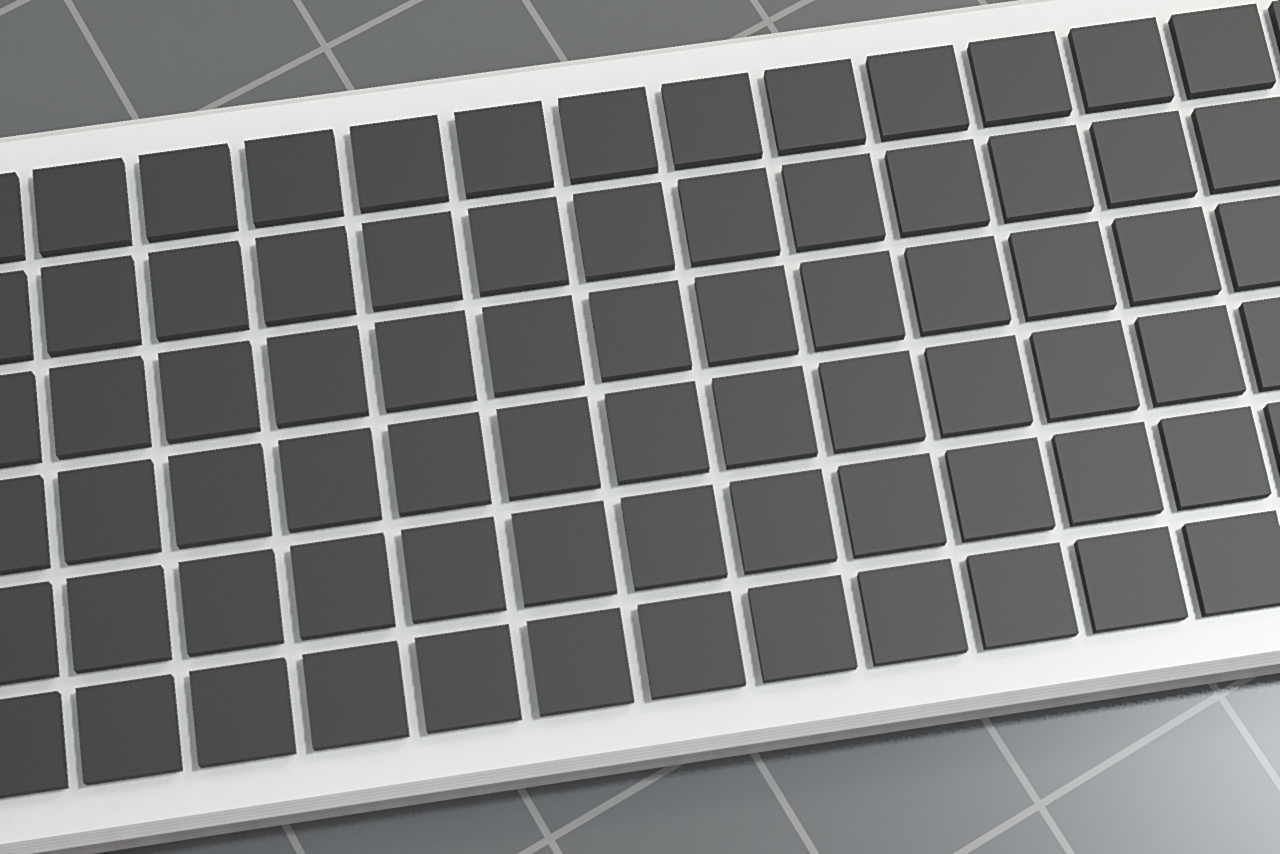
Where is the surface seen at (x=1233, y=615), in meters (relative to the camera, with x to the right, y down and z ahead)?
(0.101, 0.032, 0.396)

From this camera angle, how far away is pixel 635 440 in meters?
0.401

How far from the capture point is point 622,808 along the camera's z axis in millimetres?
399

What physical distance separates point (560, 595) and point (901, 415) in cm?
6.7

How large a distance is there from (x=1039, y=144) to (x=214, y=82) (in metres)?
0.155

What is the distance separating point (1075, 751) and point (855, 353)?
0.260 feet

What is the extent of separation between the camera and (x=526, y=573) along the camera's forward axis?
15.51 inches

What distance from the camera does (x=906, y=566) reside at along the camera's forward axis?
0.395m

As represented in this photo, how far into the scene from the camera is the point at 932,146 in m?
0.418

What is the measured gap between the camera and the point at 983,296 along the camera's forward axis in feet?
1.345

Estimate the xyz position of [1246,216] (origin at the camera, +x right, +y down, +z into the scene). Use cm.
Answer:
(10.8, -3.8, 41.5)

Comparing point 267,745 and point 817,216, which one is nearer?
point 267,745

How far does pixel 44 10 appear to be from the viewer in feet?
1.455

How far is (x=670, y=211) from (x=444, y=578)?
0.259ft

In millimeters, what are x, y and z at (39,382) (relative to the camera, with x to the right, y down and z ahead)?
(-105, -8, 406)

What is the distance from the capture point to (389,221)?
0.413 meters

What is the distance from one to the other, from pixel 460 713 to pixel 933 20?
0.508 ft

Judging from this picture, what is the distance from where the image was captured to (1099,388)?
405mm

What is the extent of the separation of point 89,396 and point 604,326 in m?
0.090
